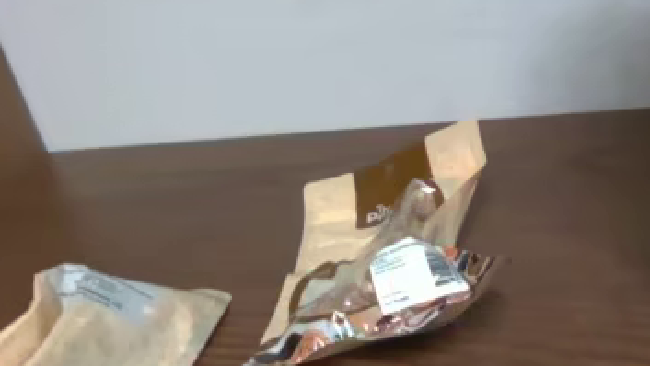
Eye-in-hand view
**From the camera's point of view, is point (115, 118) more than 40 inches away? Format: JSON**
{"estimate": false}

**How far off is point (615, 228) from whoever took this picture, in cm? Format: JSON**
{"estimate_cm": 41.0}

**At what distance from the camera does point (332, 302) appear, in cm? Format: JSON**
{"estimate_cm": 35.0}

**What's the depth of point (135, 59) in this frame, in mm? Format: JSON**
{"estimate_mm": 671}

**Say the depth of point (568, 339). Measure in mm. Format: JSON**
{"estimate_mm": 330}

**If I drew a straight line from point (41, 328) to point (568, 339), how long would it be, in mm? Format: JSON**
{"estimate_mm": 302}

